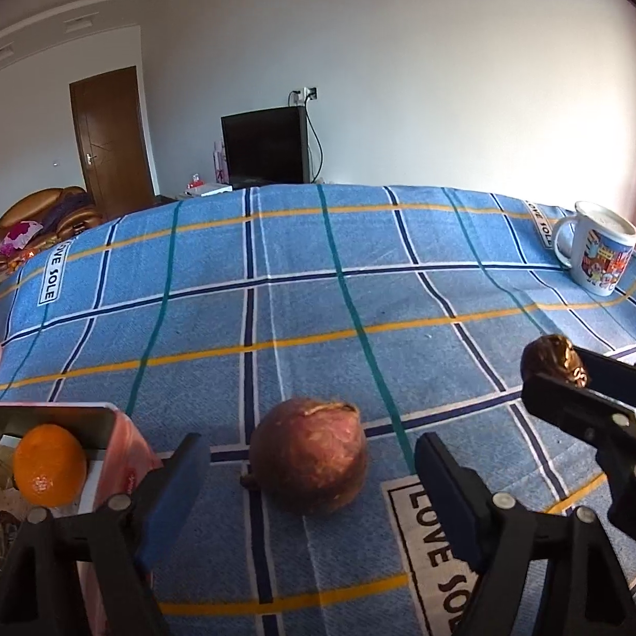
estimated width of the small dark brown fruit at 307,451 = 5 centimeters
depth reading for the small dark brown fruit at 307,451 = 11 centimeters
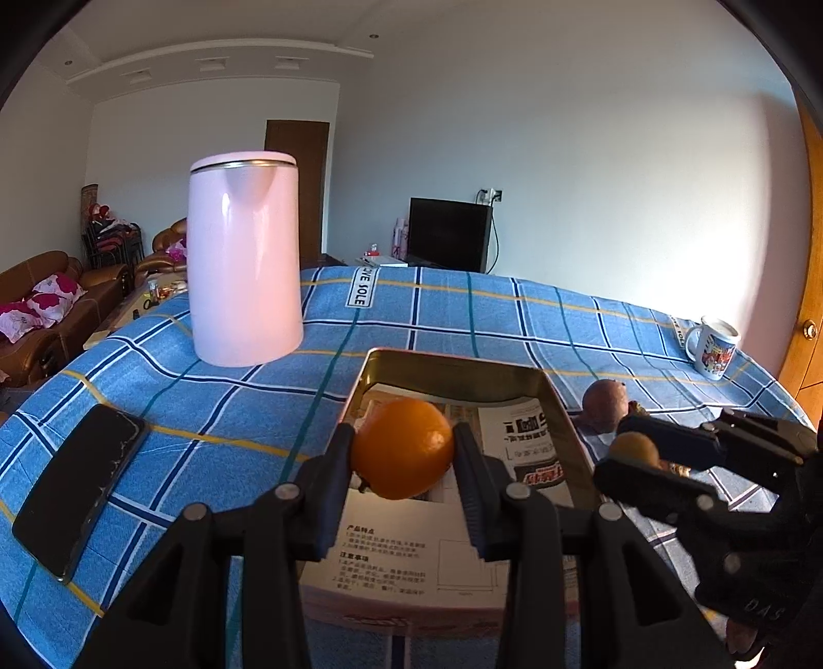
estimated width of the small orange fruit at 404,444 = 4 centimeters
depth reading for the small orange fruit at 404,444 = 10 centimeters
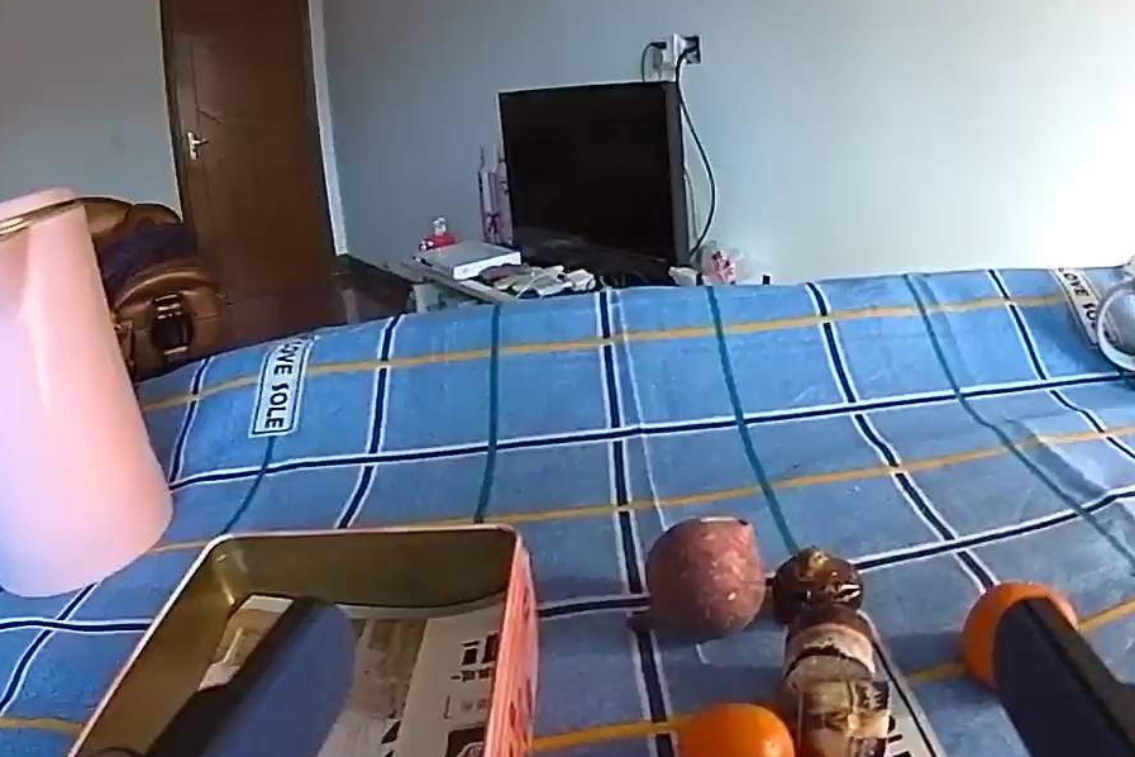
estimated width of the small brown fruit at 707,581 = 5 centimeters
depth reading for the pink kettle = 33 centimeters
